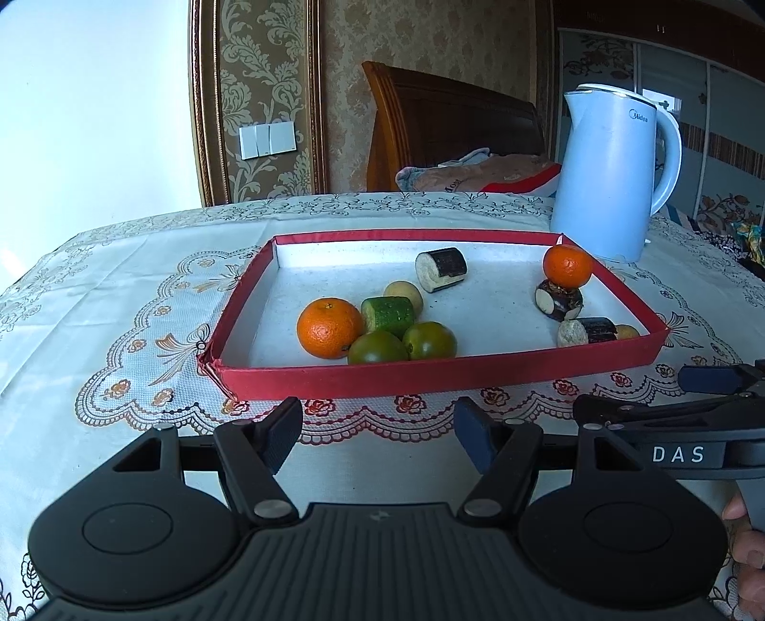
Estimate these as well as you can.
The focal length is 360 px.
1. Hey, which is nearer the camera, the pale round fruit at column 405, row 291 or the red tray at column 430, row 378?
red tray
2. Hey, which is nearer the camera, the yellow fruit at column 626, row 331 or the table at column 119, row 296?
yellow fruit
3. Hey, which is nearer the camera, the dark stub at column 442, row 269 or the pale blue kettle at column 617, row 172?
dark stub
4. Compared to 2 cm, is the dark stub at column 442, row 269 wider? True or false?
True
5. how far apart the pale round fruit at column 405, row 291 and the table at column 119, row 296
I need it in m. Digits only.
0.307
